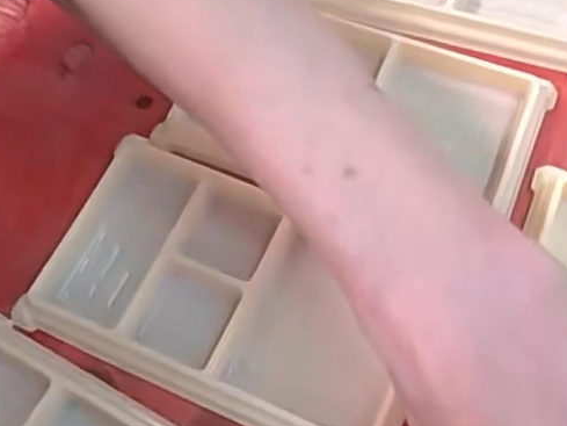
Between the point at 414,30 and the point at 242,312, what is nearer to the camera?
the point at 242,312

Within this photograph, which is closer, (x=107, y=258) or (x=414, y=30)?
(x=107, y=258)

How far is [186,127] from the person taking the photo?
0.958ft

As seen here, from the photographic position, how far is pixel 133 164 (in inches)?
11.50

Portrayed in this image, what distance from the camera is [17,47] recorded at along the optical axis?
0.331 metres

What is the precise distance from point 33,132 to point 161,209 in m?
0.070

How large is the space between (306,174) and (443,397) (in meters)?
0.063

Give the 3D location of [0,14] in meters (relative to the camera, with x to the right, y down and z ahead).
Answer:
(-0.120, -0.085, 0.337)

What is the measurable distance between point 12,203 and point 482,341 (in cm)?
19.3

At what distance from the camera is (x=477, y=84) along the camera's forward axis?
292 mm

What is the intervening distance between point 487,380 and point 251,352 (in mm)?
94

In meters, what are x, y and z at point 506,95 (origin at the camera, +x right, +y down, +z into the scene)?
(0.086, -0.045, 0.291)

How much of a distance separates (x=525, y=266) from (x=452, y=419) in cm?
4.1

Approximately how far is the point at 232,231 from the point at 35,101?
0.102 m

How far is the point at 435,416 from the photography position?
0.604 ft

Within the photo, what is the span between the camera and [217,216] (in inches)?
11.18

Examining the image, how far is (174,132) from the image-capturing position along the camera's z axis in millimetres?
293

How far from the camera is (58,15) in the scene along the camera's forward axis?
33.4 cm

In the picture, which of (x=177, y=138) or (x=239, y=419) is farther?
(x=177, y=138)

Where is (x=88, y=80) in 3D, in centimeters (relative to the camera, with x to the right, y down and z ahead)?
(-7.8, -5.4, 31.7)

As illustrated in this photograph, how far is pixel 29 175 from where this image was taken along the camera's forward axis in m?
0.302
